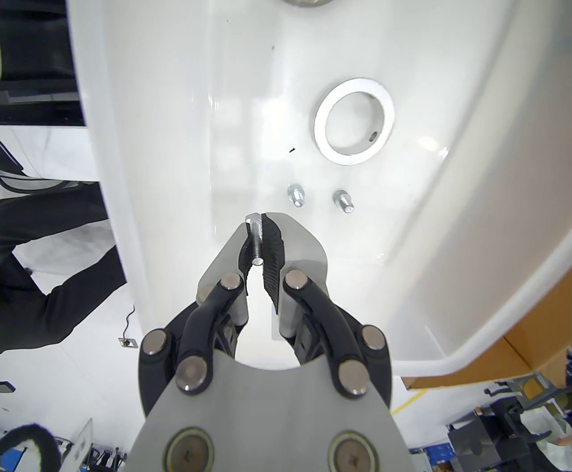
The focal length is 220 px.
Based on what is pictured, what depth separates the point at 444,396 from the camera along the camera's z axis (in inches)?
94.20

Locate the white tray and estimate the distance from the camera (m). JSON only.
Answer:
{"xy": [451, 214], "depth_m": 0.183}

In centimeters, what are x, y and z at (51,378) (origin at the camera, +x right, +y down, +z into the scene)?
(-197.5, 136.4, 172.6)

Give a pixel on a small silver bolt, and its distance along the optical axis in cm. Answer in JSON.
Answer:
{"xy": [254, 232], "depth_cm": 12.1}

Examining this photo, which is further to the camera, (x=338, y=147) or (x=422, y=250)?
(x=422, y=250)

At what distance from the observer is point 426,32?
11.4 cm

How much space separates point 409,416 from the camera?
276.8cm

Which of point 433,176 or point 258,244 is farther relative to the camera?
point 433,176

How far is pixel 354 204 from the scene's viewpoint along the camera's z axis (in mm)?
175

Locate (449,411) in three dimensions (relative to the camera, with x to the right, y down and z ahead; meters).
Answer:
(2.513, 2.655, 2.723)

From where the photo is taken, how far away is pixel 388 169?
0.159m

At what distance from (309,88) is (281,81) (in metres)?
0.017

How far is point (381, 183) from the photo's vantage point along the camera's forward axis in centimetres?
16.6

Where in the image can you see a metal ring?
(354, 120)

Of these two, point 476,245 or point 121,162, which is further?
point 476,245

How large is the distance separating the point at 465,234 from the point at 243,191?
197 mm

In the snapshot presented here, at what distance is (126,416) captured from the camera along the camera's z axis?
2066 mm

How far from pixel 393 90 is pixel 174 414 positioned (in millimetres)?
184

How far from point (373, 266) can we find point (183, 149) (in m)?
0.199

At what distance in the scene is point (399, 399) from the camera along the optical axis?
2.372 m
